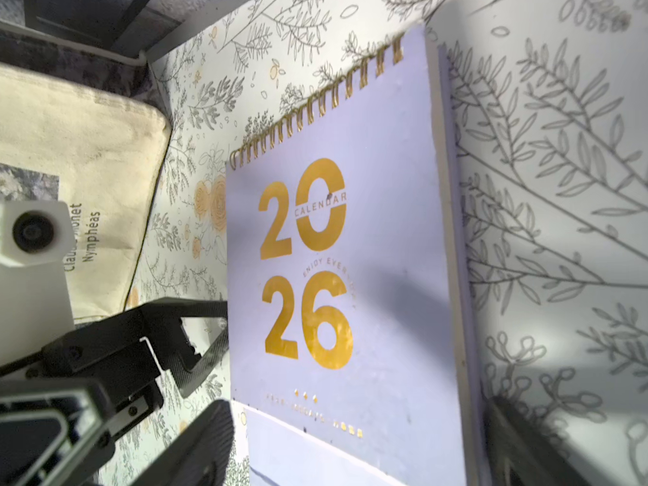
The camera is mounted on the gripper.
| left-right and up-down from the gripper's centerline to the calendar seen at 337,265 | 7 mm left, then 21 mm up. |
| end effector to the calendar seen at 337,265 axial | 45 mm. |
